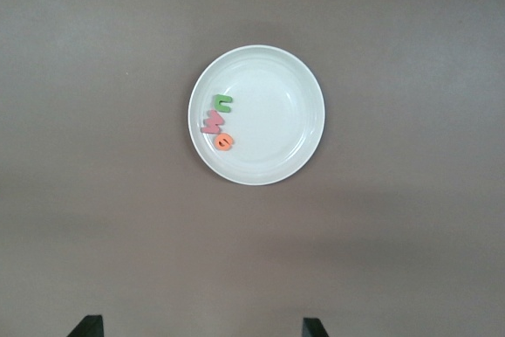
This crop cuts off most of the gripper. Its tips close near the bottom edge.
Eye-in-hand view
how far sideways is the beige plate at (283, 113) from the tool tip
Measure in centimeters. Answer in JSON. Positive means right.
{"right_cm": 9.6}

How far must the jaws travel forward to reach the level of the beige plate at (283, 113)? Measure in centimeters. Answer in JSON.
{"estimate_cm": 36.0}

